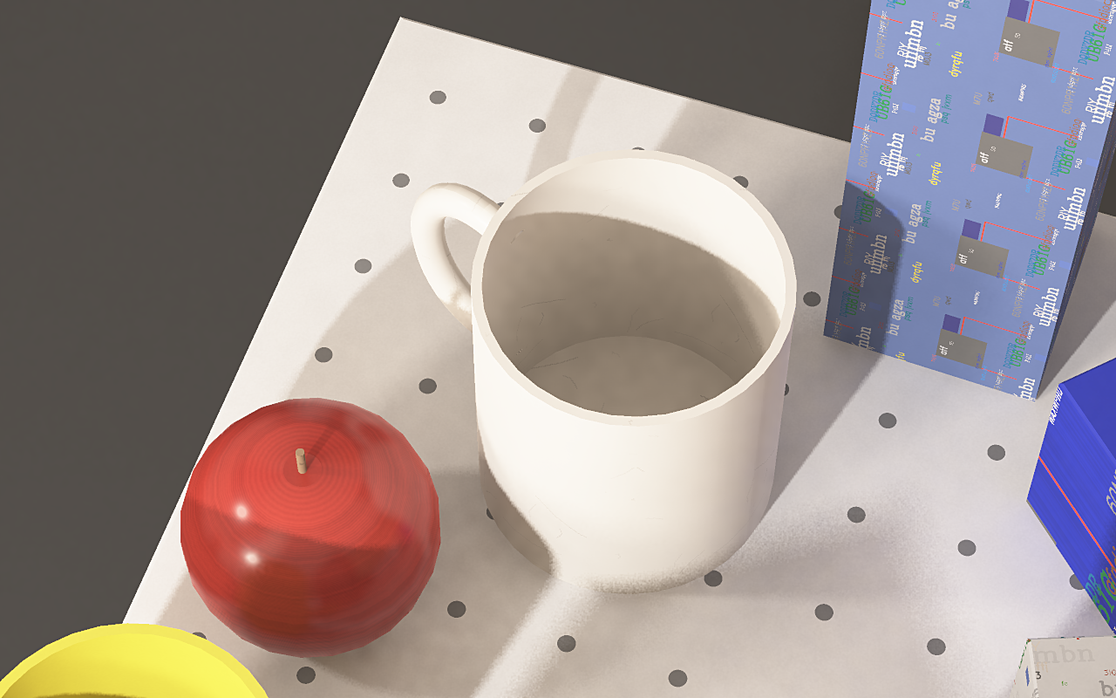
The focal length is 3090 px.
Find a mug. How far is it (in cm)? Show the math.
Position in the image: (622, 335)
Opposite edges: (584, 156), (668, 588)
Size in pixels = sqrt((668 - 584)^2 + (588 - 156)^2) = 440 px
Real size: about 13.4 cm
Depth = focal length * real size / size in pixels = 3090 * 13.4 / 440 = 94.1 cm
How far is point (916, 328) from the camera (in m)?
0.943
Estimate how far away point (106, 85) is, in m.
1.764
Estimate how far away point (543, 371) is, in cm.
95.5
